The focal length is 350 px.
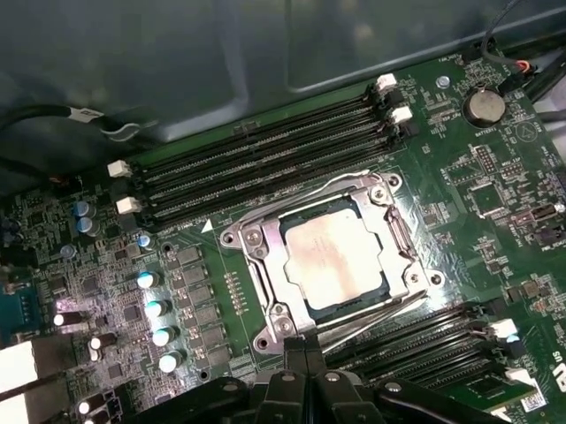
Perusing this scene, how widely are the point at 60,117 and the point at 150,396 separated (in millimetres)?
135

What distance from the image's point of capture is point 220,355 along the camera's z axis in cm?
16.6

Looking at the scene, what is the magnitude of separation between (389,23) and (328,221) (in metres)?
0.10

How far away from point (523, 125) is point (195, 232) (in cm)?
19.4

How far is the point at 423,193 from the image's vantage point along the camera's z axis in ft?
0.62

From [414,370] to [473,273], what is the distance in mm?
59

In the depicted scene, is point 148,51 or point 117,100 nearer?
point 148,51

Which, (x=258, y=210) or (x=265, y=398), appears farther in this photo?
(x=258, y=210)

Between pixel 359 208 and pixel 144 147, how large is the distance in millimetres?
121

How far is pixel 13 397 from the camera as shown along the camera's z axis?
14.2 centimetres

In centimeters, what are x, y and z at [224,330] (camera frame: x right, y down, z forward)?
(-2.8, 5.7, 17.3)

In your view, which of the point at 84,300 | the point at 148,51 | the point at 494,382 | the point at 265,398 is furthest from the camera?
the point at 84,300

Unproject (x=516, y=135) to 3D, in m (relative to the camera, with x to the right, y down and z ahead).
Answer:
(0.134, -0.046, 0.198)

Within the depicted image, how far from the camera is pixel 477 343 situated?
0.17 m

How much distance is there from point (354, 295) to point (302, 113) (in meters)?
0.10

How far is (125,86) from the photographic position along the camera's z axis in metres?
0.15

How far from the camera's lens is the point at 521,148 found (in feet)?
0.64

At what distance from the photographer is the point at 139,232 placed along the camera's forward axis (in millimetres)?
177

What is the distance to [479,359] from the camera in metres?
0.17

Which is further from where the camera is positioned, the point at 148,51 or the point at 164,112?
the point at 164,112

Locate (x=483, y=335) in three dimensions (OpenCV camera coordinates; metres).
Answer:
(0.096, 0.057, 0.165)

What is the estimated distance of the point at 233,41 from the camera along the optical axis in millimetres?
144

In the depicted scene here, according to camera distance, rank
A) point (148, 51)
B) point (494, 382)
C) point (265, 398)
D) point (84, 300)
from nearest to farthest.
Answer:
point (265, 398) < point (148, 51) < point (494, 382) < point (84, 300)
